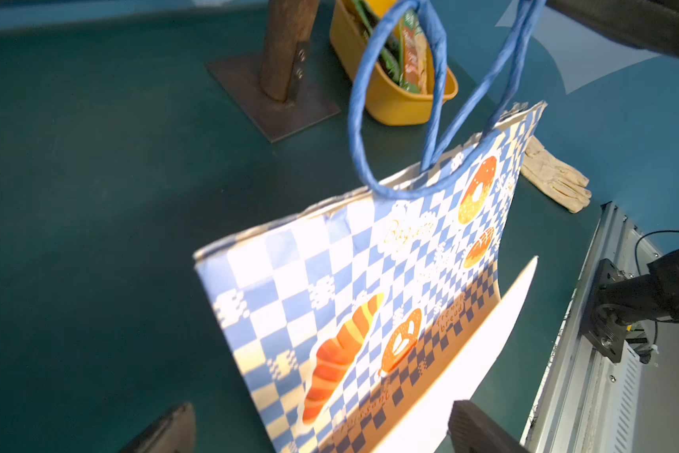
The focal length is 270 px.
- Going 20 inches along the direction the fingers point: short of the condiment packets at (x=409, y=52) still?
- nope
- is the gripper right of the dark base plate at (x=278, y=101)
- yep
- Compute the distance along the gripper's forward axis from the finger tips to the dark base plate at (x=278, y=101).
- around 13.3 inches
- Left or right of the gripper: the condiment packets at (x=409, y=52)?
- right
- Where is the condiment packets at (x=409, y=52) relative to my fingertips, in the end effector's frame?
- 4.7 inches right, then 5.8 inches up, then 15.4 inches forward
